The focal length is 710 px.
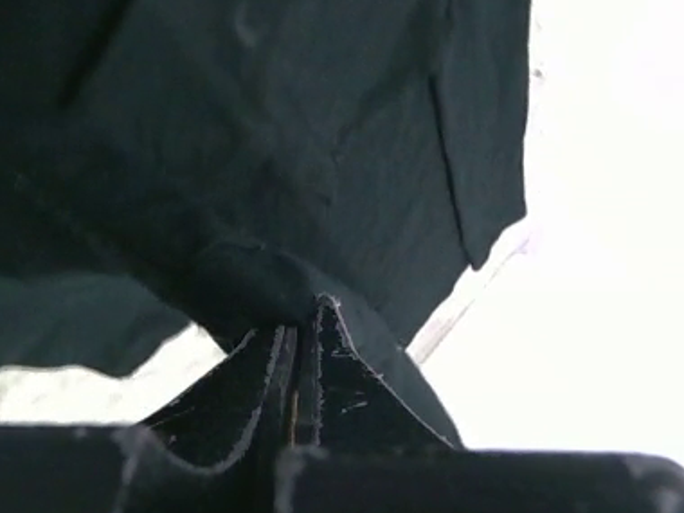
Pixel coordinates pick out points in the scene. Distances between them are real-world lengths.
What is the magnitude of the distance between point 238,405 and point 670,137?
68.9cm

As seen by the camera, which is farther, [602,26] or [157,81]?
[602,26]

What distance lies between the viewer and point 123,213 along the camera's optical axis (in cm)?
26.3

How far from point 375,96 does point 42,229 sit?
201 millimetres

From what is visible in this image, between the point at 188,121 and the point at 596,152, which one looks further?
the point at 596,152

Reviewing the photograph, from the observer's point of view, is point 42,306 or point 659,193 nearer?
point 42,306

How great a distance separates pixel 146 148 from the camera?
266 millimetres

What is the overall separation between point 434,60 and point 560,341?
2.356ft

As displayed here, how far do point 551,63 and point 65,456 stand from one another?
64.2 cm

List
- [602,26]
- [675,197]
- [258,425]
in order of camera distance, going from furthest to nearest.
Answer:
[675,197], [602,26], [258,425]

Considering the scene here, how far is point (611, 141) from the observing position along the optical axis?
0.748 meters

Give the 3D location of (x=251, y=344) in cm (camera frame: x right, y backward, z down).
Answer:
(-1.4, -11.1, 1.4)

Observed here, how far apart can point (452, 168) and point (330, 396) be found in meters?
0.467

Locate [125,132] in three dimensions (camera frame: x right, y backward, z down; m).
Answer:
(-0.078, -0.252, -0.045)

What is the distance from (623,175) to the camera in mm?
776

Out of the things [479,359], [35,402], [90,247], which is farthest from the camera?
[479,359]

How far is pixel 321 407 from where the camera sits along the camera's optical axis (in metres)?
0.087

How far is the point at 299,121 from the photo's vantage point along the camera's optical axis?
0.330 meters

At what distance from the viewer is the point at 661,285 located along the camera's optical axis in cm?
88.8

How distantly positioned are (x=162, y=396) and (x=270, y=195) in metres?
0.137

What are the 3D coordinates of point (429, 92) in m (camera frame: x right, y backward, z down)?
(0.055, -0.438, -0.103)

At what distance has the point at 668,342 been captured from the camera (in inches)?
38.70

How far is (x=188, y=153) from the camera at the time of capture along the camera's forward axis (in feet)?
0.940
